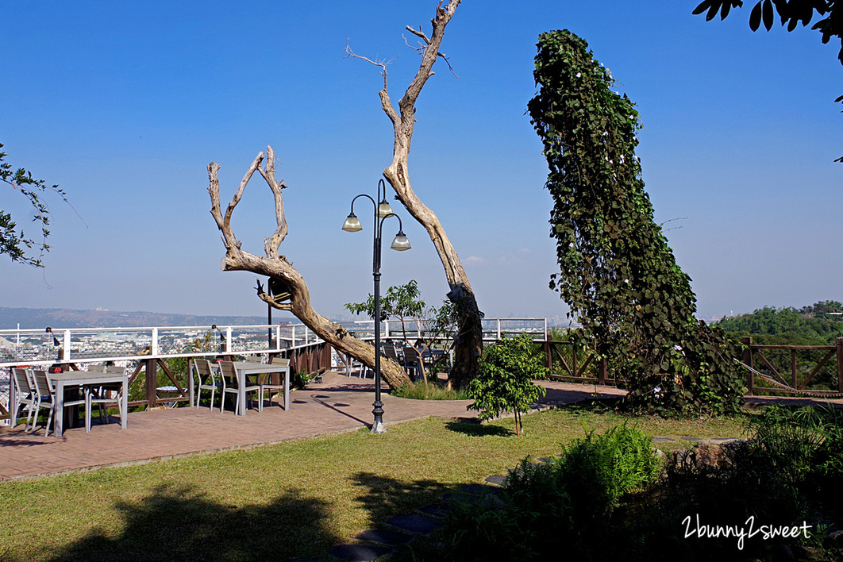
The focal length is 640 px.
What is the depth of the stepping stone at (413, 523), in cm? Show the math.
Edge pixels: (386, 523), (440, 523)
True size ≈ 37.3 cm
Size in the image = 440 - 386 = 54 px
Distance = focal length · true size / size in the image = 640 · 37.3 / 54 = 442.1 cm
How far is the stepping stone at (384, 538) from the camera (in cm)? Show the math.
Edge pixels: (361, 532), (409, 541)
True size ≈ 31.4 cm
Size in the image = √((409 - 361)² + (541 - 532)²) = 49 px
Distance = focal length · true size / size in the image = 640 · 31.4 / 49 = 410.1 cm
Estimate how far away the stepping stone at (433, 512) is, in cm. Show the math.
Edge pixels: (416, 510), (450, 510)
True size ≈ 24.9 cm
Size in the image = 450 - 416 = 34 px
Distance = focal length · true size / size in the image = 640 · 24.9 / 34 = 468.7 cm
